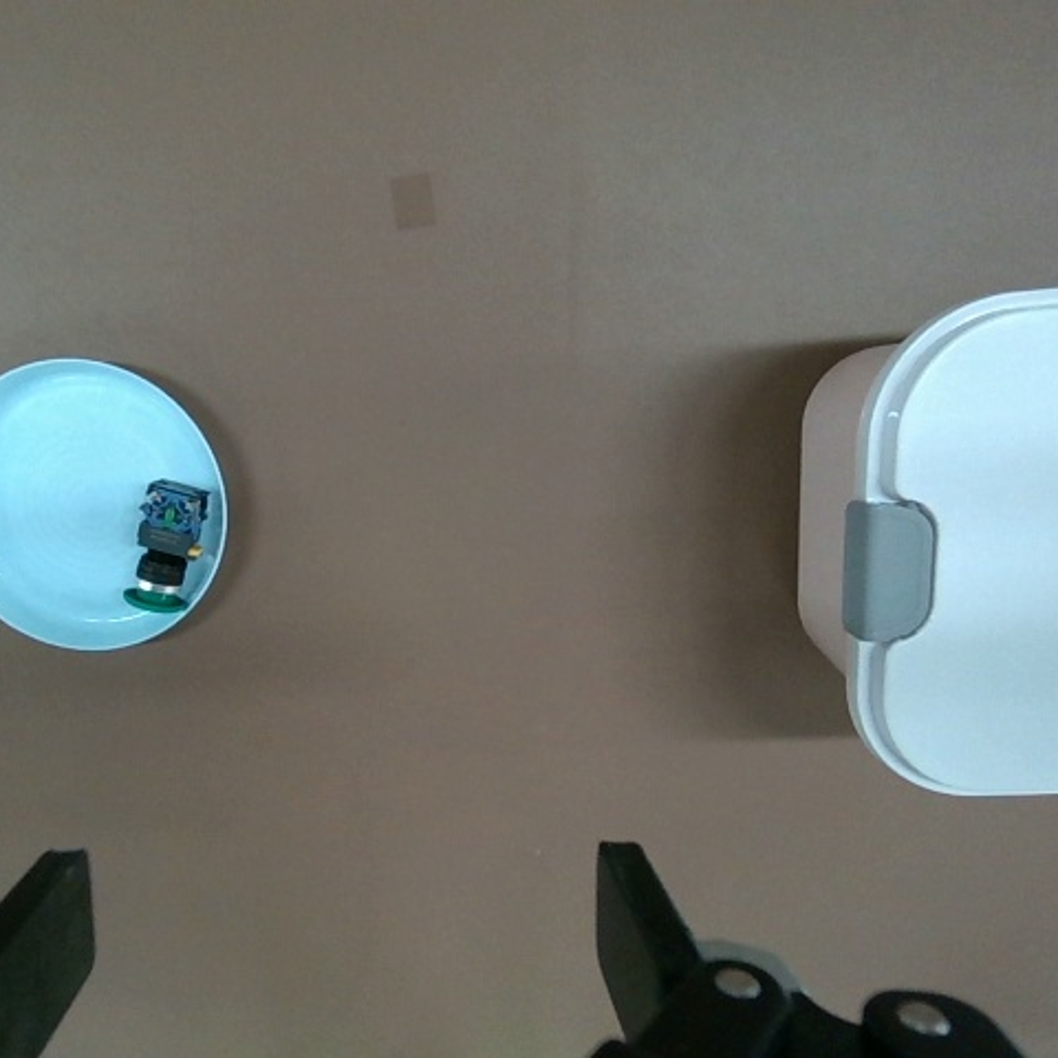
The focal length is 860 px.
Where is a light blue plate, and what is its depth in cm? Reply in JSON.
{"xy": [51, 457], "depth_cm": 54.1}
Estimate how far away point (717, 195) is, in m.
0.495
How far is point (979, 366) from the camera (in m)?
0.363
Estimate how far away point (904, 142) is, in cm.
48.6
